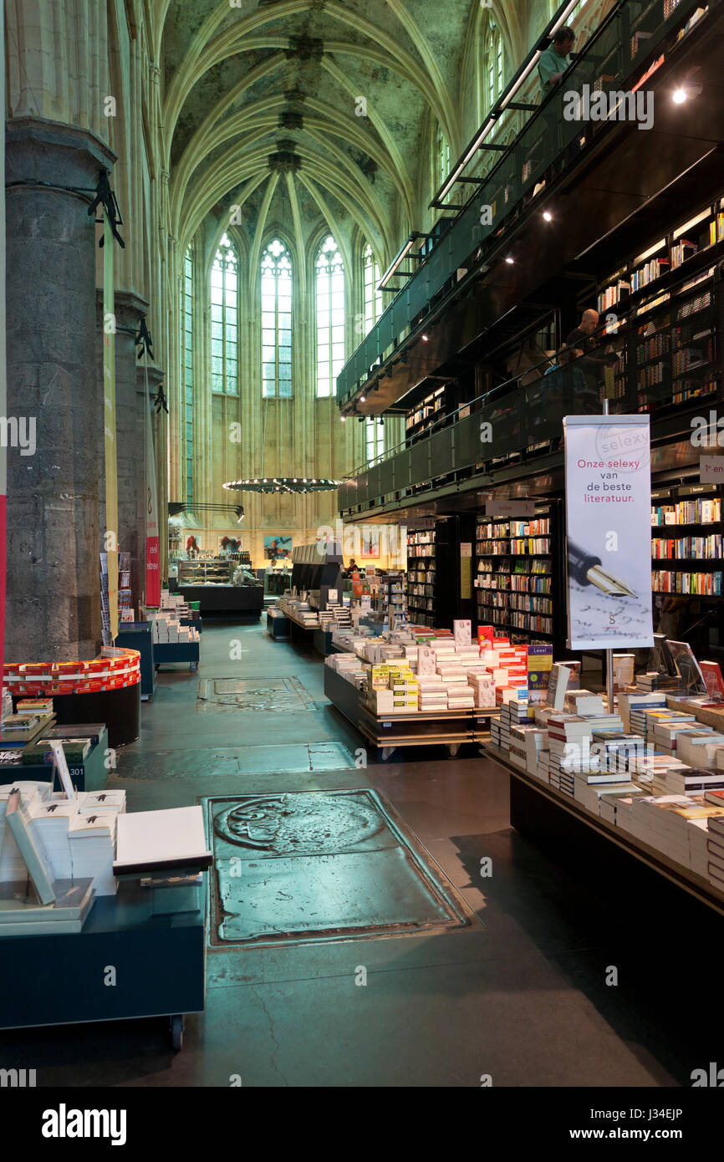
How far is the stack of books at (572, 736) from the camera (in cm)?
406.6
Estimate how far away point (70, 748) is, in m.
4.51
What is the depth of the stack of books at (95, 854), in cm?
279.5
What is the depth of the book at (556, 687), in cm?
452.3
